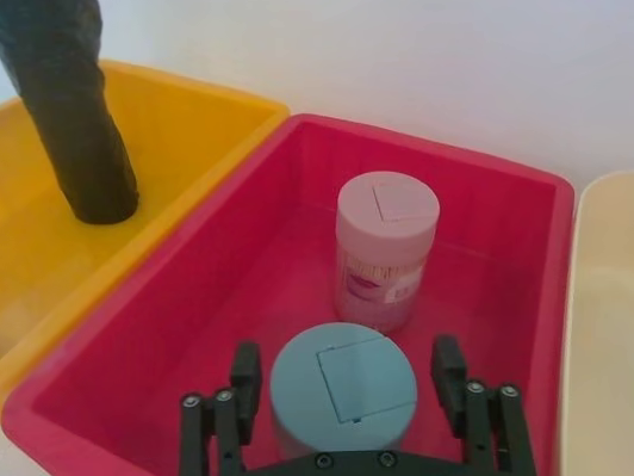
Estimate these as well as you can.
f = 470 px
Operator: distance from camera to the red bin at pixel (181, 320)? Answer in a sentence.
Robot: It's 26.2 cm away.
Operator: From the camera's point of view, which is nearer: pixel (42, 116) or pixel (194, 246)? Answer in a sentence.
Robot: I'd say pixel (194, 246).
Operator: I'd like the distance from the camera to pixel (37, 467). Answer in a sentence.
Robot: Pixel (37, 467) sits about 23.2 cm away.
